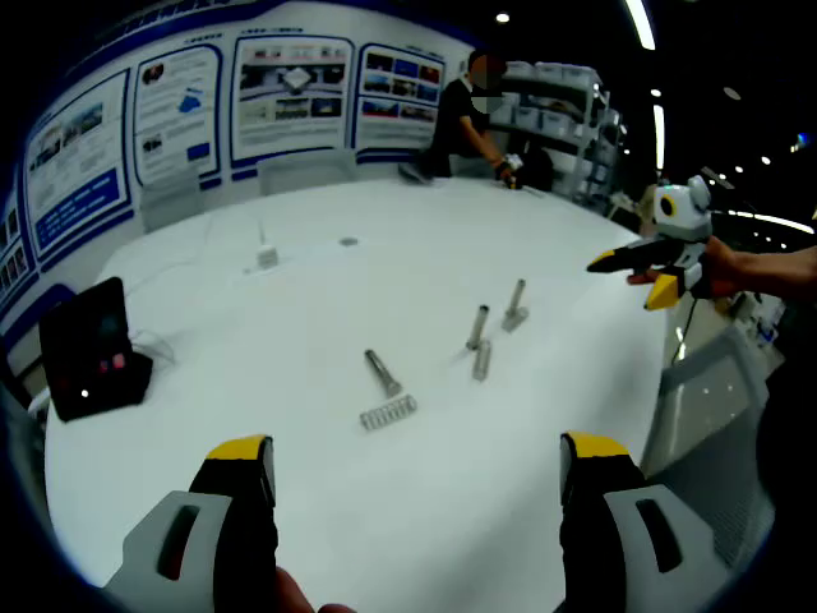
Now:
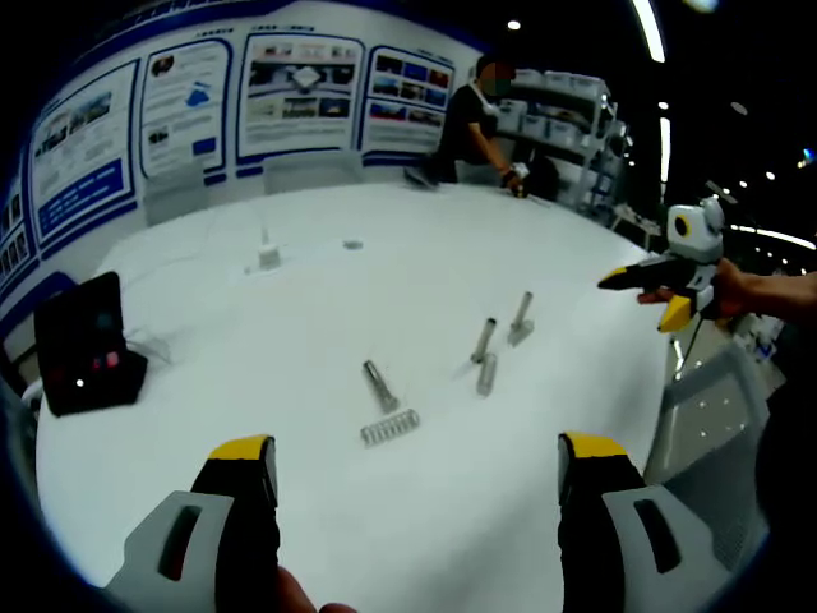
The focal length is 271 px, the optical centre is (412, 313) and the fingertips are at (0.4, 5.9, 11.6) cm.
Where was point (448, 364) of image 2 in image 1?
[444, 351]
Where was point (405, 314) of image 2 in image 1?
[401, 306]
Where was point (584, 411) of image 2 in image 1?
[581, 397]
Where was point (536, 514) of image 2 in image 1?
[538, 510]
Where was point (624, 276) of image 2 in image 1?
[613, 258]
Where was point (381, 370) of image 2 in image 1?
[382, 358]
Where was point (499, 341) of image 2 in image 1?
[493, 328]
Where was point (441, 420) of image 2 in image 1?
[438, 406]
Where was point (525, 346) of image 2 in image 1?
[520, 333]
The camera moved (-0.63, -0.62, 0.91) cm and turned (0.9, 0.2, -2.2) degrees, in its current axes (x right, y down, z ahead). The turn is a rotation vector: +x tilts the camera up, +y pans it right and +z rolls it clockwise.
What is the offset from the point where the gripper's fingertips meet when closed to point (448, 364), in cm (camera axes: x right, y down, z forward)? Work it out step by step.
Same point in image 1: (444, 351)
Lens distortion: small
Corrected for the turn = (444, 351) rotated by (-0.9, -0.2, 2.2) degrees = (442, 357)
Shift in y = 357 - 364 = -7 px, too small to triangulate
Depth ≈ 29.8 cm
Right of the camera ≈ 4.0 cm
Down from the camera ≈ 5.8 cm
Offset = (right, down, depth) - fingertips = (4.0, 5.8, 29.8) - (0.4, 5.9, 11.6) = (3.6, -0.1, 18.2) cm
Is that point where the fingertips would close? no
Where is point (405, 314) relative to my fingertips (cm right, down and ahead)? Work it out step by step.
Same point in image 1: (401, 306)
Lens distortion: small
Corrected for the turn = (401, 306) rotated by (-0.9, -0.2, 2.2) degrees = (400, 310)
Shift in x = 400 - 405 = -5 px, too small to triangulate
Depth ≈ 36.0 cm
Right of the camera = (x - centre x) × depth / focal length = (405 - 412) × 36.0 / 271 = -0.9 cm
Down from the camera = (y - centre y) × depth / focal length = (314 - 313) × 36.0 / 271 = 0.1 cm
Offset = (right, down, depth) - fingertips = (-0.9, 0.1, 36.0) - (0.4, 5.9, 11.6) = (-1.3, -5.8, 24.4) cm
Is that point where the fingertips would close? no
